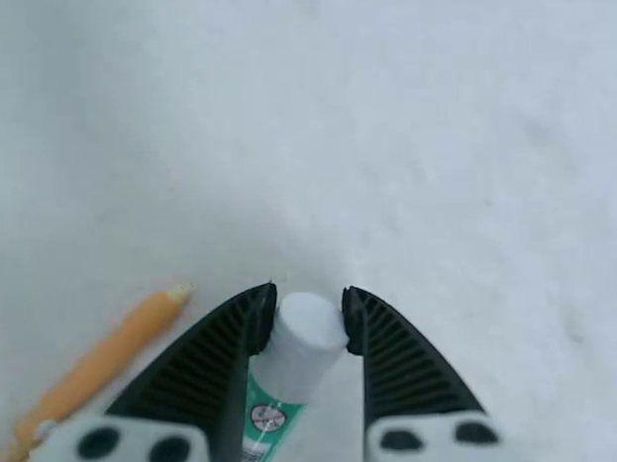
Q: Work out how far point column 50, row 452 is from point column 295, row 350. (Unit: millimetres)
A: approx. 62 mm
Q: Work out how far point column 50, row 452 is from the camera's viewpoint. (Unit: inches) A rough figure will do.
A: approx. 3 in
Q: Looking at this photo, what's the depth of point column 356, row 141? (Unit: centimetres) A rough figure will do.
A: approx. 14 cm
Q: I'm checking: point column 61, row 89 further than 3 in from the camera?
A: yep
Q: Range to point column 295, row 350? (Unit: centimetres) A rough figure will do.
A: approx. 12 cm
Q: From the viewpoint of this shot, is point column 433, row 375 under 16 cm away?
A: yep
